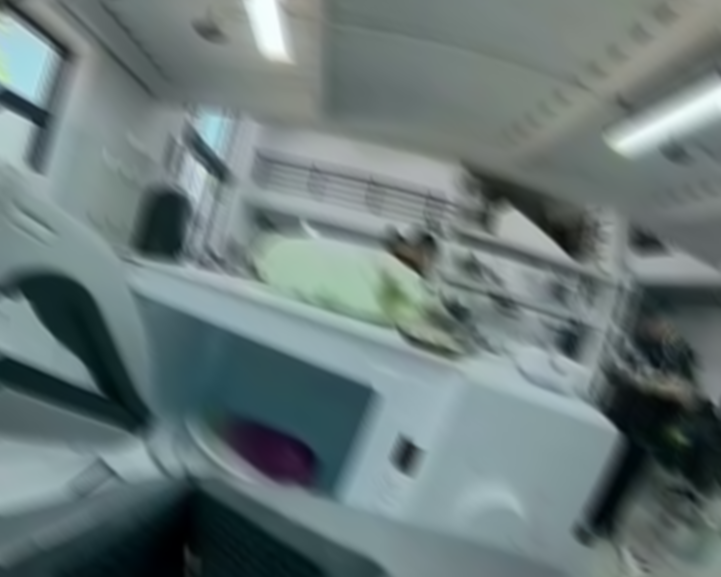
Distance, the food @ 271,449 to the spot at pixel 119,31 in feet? 11.9 feet
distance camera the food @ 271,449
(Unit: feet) 1.3 feet
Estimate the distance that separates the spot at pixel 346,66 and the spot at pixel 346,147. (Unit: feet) 4.0 feet
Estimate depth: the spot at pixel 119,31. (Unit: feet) 7.9 feet
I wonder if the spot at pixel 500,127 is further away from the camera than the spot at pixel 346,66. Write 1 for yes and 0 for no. 1
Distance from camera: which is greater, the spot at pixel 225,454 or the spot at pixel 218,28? the spot at pixel 218,28
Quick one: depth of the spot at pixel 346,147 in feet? 13.2 feet
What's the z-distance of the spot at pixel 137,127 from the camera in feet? 10.4 feet
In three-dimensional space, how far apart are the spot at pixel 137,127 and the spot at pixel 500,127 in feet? 11.2 feet
